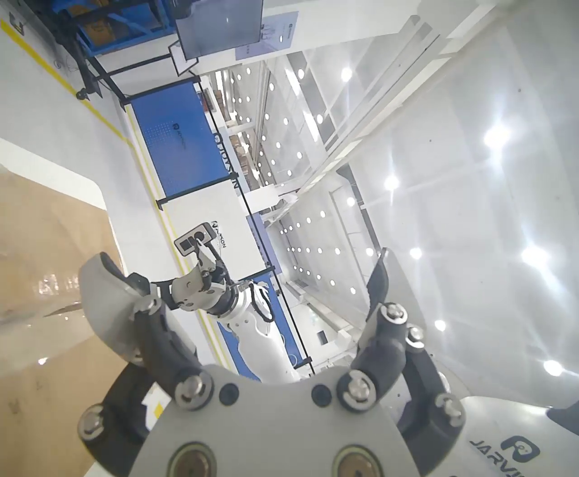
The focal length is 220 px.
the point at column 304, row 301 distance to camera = 307.2 inches
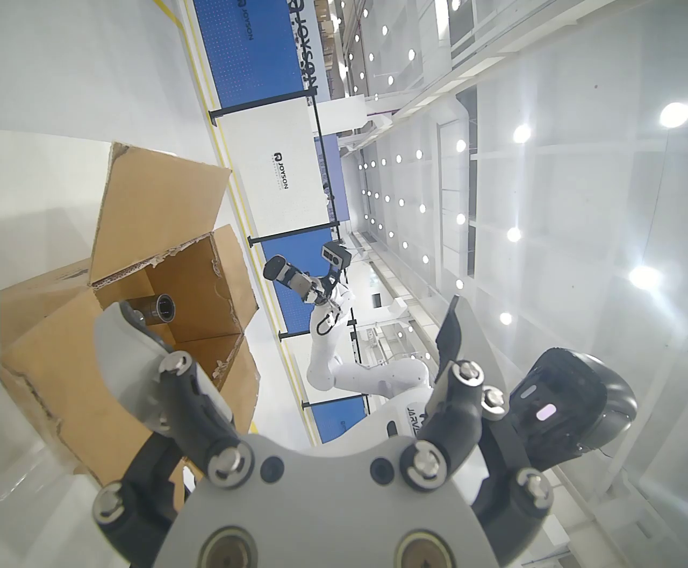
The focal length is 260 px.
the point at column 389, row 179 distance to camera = 324.4 inches
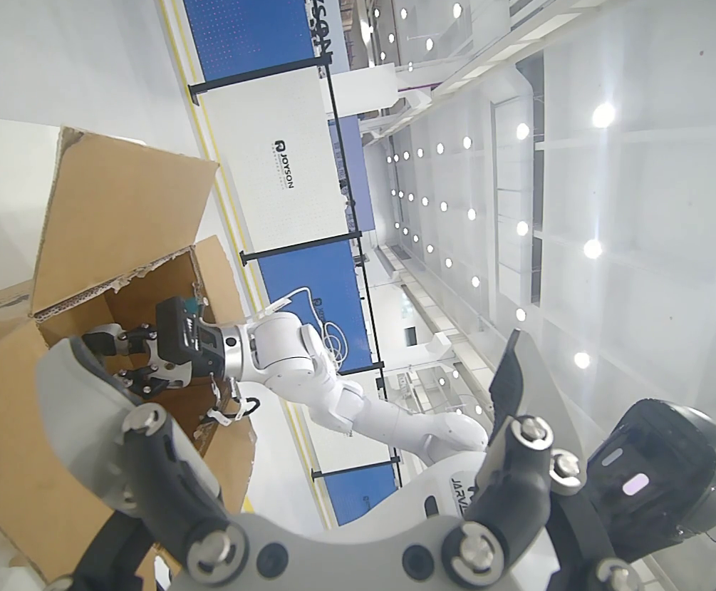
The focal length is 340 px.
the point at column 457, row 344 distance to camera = 312.6 inches
